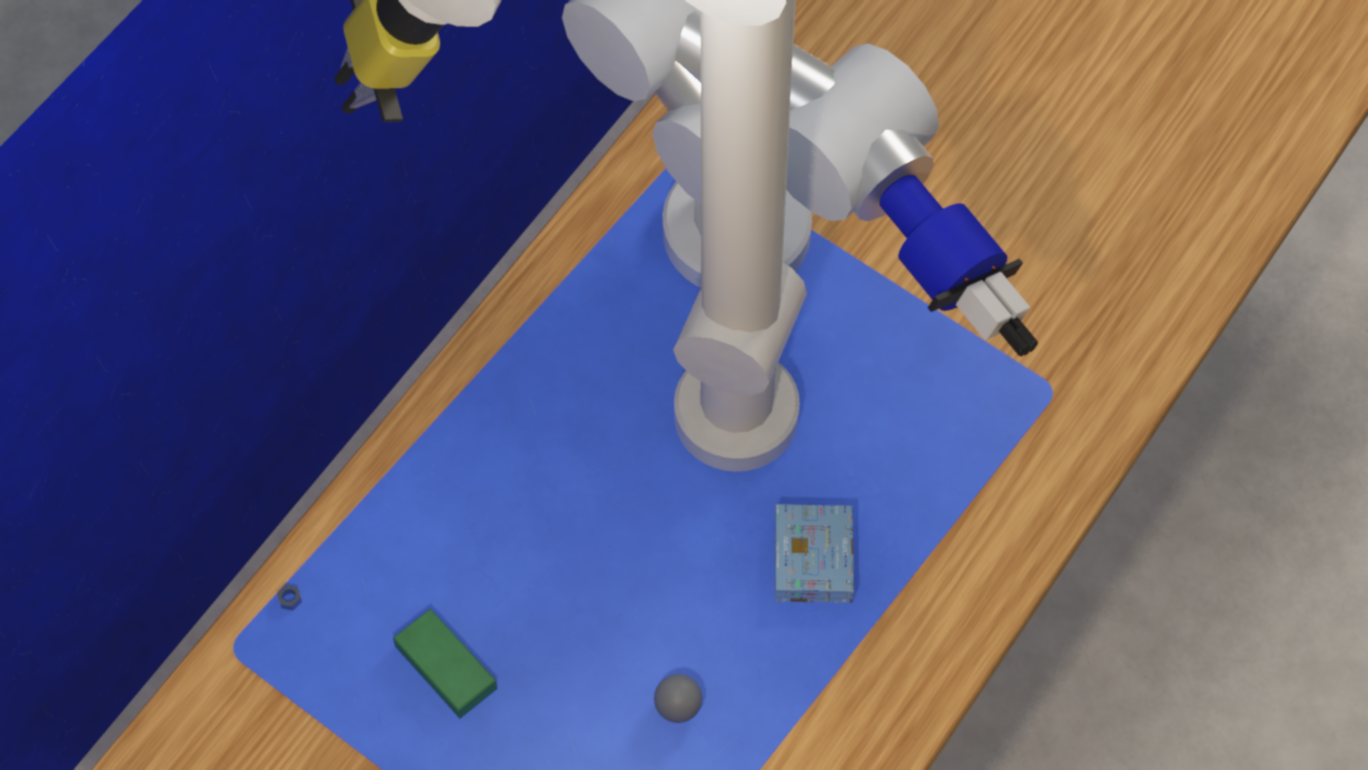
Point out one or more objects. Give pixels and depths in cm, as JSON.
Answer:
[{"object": "block", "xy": [445, 663], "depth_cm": 226.7}, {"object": "nut", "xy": [286, 591], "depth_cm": 231.8}]

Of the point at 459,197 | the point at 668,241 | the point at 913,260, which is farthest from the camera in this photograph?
the point at 459,197

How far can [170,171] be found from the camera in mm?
2408

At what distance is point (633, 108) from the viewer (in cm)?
337.2

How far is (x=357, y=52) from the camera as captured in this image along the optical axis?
82.15 inches

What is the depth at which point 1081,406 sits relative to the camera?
241.9 cm

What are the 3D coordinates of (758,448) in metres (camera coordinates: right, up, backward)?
(0.069, -0.058, -2.356)

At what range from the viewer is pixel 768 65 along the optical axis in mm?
1865

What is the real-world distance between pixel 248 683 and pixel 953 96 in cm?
91.3

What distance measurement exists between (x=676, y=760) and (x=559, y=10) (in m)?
1.09

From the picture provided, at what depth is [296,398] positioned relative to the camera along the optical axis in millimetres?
2934

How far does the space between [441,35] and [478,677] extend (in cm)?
81.3

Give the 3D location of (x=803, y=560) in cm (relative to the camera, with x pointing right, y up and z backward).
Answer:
(10.8, -15.8, -231.1)

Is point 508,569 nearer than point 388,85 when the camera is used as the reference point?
No

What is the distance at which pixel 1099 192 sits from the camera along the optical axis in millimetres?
2533

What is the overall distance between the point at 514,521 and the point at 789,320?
0.33 metres

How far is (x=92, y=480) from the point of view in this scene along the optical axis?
8.529 ft
